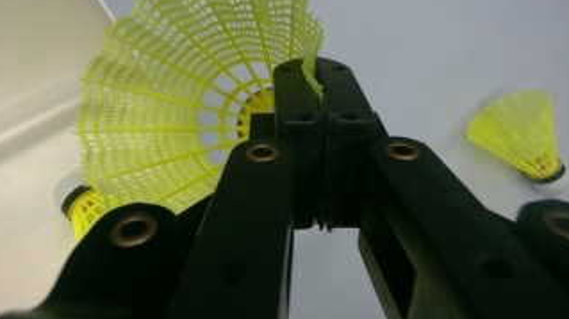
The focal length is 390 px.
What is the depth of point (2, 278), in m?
0.238
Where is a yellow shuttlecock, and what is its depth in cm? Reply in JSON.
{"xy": [525, 106], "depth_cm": 30.6}
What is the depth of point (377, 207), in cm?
7.7
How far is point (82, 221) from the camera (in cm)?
22.8
